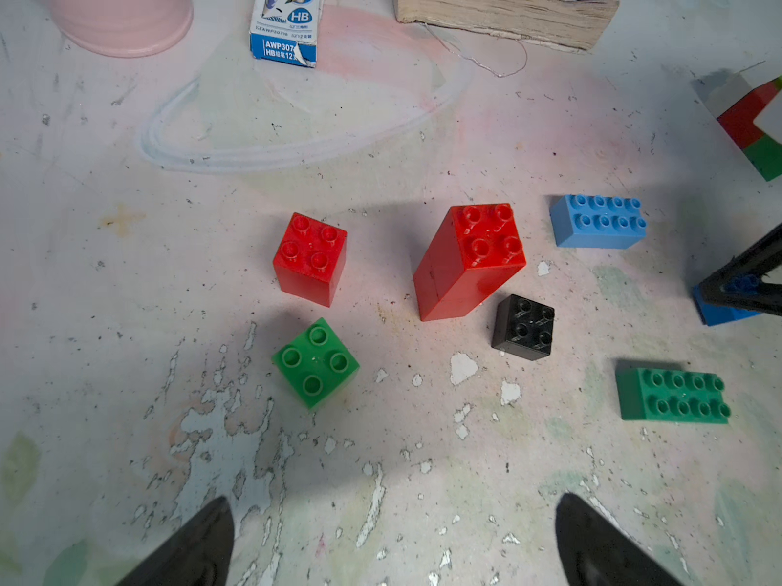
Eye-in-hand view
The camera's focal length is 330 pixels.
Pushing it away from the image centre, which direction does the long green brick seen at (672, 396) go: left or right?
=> right
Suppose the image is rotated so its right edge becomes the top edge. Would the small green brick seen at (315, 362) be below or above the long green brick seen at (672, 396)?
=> below
